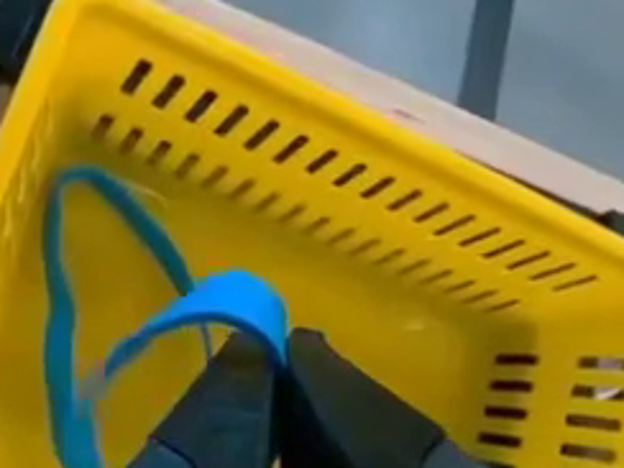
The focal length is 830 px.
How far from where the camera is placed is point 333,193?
0.615ft

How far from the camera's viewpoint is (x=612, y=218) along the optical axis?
0.783ft

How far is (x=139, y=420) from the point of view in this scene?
0.19 m

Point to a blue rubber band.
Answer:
[139, 313]

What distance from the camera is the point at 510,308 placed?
0.22 metres

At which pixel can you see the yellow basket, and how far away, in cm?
(392, 226), 19.6 cm

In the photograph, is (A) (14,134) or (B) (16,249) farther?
(B) (16,249)

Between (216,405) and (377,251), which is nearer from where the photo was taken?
(216,405)

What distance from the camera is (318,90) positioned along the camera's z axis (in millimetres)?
159

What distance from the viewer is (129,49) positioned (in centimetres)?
15.2

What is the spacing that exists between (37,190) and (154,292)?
3.6cm

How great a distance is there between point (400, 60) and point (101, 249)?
119.4cm

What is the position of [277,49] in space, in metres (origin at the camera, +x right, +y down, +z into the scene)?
(-0.010, -0.049, 0.221)

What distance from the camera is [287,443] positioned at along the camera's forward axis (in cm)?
8.8

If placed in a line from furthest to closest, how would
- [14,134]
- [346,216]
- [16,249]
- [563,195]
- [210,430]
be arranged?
[563,195], [346,216], [16,249], [14,134], [210,430]

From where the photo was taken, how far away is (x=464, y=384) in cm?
22.7

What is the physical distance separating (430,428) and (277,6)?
1.23 m

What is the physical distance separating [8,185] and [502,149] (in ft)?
0.51

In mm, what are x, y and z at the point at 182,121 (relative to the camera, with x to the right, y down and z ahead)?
(-27, -24, 172)
